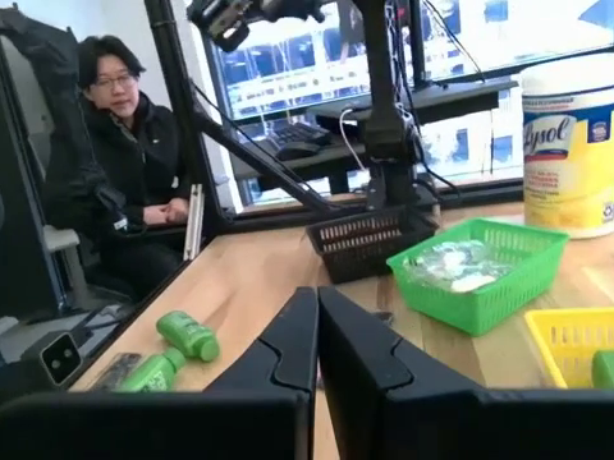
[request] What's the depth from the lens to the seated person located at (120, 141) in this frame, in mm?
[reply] 1420
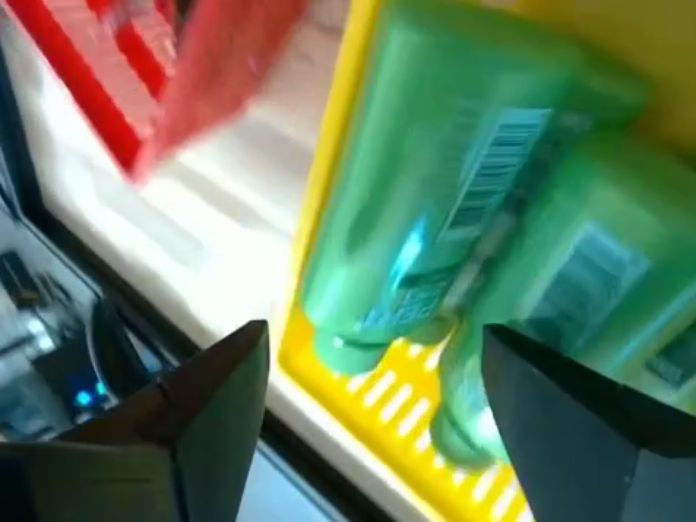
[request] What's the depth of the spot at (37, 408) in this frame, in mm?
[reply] 2919
